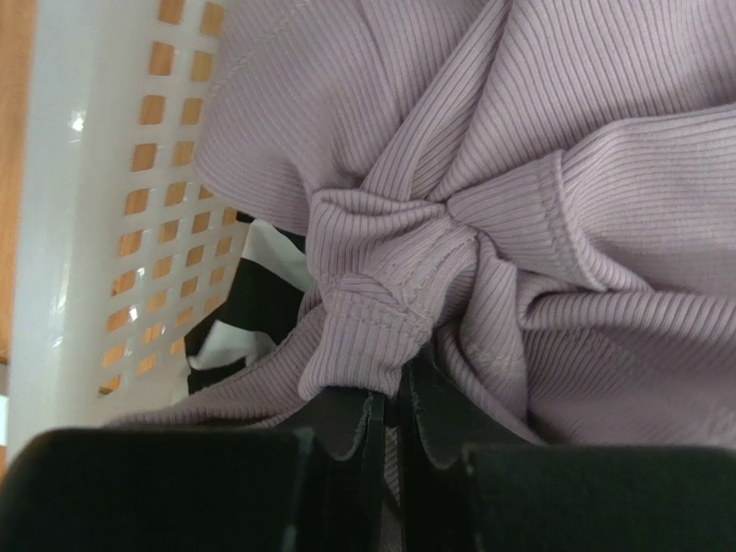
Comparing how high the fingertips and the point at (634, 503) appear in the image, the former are higher.
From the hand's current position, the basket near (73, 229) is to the left.
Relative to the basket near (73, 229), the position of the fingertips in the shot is lower.
